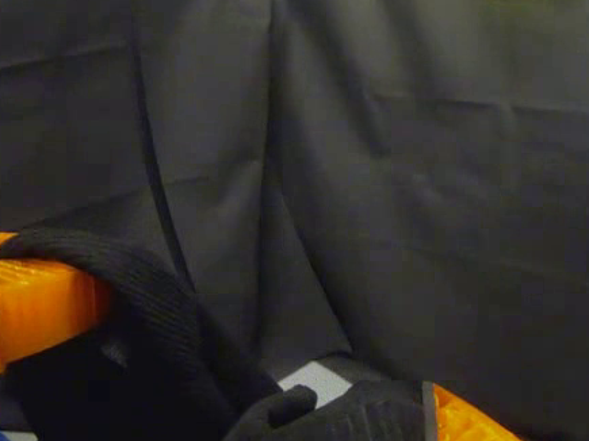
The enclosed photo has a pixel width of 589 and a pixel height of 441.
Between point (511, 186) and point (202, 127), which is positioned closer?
point (511, 186)

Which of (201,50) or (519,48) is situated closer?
(519,48)

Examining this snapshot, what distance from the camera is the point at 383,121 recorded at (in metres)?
0.893

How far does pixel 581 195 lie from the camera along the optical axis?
64.0cm

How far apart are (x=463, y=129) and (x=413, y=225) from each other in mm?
260

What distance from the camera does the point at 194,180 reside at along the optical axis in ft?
3.069

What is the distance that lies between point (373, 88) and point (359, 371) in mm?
816

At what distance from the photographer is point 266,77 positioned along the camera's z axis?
3.311ft

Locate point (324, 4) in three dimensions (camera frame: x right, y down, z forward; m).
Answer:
(0.039, -0.568, 0.904)

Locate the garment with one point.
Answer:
[156,305]

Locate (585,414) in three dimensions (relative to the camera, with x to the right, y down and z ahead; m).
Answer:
(0.588, 0.497, 0.694)

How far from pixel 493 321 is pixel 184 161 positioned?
0.759 meters

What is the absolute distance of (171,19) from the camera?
823 mm

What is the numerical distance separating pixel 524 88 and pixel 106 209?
34.08 inches

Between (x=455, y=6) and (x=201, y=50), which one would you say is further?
(x=201, y=50)

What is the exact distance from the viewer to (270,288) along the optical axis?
3.625ft

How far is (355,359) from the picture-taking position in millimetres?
1151

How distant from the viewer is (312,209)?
108.0cm
